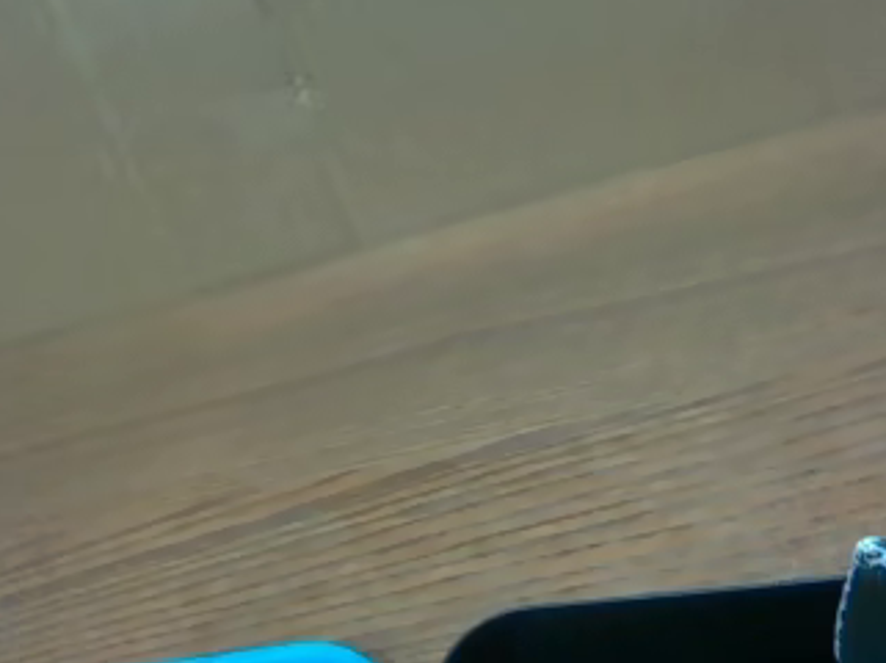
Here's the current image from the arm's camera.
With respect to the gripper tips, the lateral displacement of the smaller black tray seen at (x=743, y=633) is 9 cm to the right.
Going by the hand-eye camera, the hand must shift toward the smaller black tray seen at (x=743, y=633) down.
